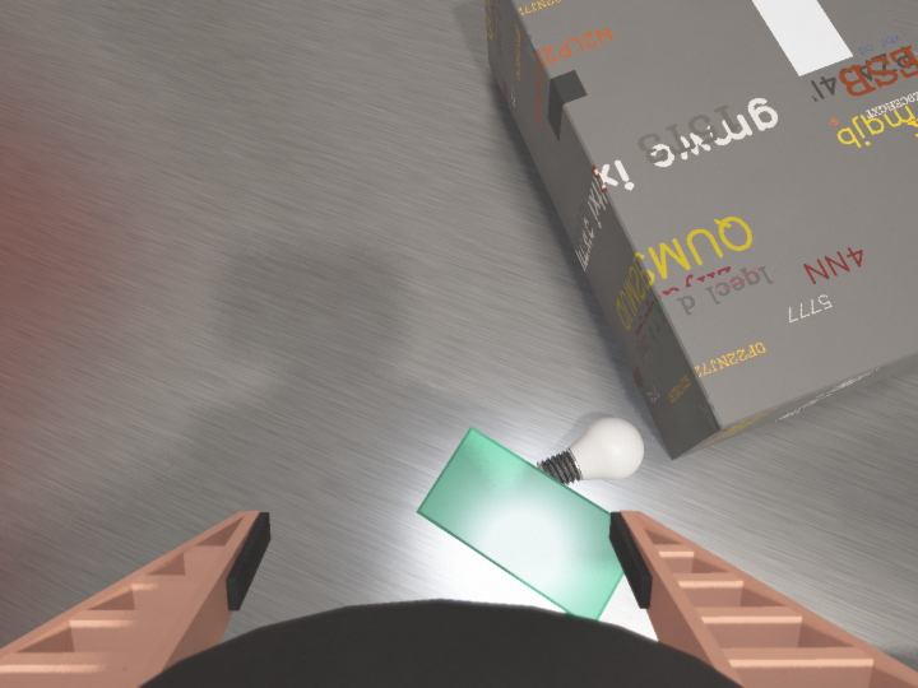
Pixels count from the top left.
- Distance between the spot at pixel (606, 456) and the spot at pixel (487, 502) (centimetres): 12 cm
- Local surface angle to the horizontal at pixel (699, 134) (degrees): 0 deg
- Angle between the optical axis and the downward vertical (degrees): 17 deg
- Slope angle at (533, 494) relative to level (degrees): 0 deg
